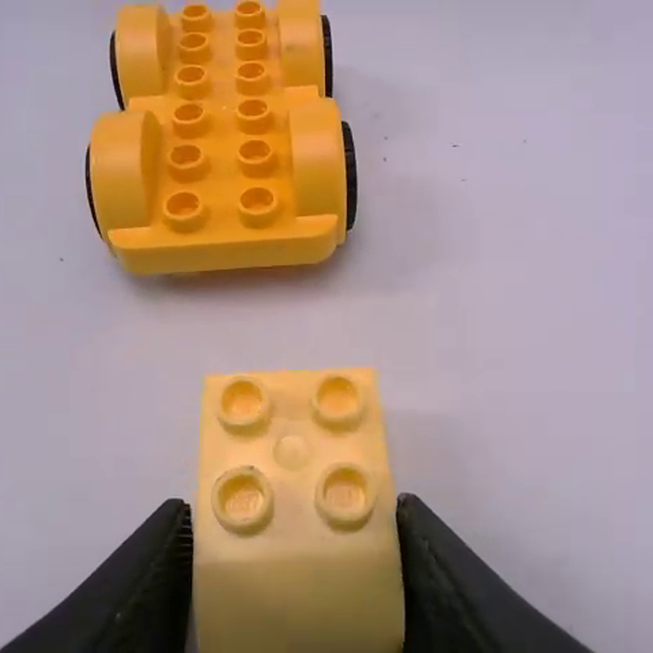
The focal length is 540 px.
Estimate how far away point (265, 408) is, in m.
0.094
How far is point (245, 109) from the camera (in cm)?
13.5
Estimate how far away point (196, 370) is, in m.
0.121
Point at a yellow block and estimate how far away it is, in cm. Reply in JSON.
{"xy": [297, 572], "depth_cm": 8.4}
